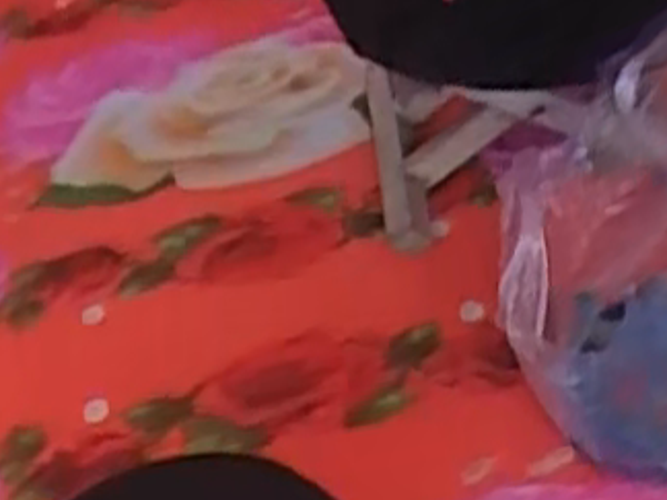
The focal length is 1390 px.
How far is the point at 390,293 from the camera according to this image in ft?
3.869

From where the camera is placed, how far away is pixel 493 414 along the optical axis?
1.023 meters

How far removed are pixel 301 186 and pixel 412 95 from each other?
20.6 centimetres

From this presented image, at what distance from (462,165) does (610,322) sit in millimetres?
359

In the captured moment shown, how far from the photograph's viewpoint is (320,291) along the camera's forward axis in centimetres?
118.0

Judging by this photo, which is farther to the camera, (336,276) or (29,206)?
(29,206)

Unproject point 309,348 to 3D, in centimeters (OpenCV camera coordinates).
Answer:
(-1.9, 8.1, 113.9)

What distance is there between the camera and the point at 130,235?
1.351 meters

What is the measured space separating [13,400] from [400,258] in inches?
13.38

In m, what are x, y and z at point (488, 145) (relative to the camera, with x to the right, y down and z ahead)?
(0.140, -0.095, 1.241)

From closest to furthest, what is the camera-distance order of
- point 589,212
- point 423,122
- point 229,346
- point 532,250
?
point 532,250 < point 589,212 < point 229,346 < point 423,122

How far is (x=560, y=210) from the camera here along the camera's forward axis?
100.9cm

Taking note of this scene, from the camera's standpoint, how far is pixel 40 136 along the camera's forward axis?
1525 mm

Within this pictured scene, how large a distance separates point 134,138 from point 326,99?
0.362 metres

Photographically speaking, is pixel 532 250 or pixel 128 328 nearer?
pixel 532 250

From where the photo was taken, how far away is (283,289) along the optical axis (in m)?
1.193

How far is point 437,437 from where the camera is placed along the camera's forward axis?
103.4cm

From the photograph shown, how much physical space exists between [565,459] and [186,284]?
0.418 meters

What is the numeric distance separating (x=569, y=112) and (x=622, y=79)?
0.270 ft

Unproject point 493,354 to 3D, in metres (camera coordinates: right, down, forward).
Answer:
(0.118, 0.078, 1.022)

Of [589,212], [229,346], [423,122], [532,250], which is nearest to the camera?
[532,250]

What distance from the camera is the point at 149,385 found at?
110.2 cm

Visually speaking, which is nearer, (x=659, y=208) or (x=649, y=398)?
(x=649, y=398)
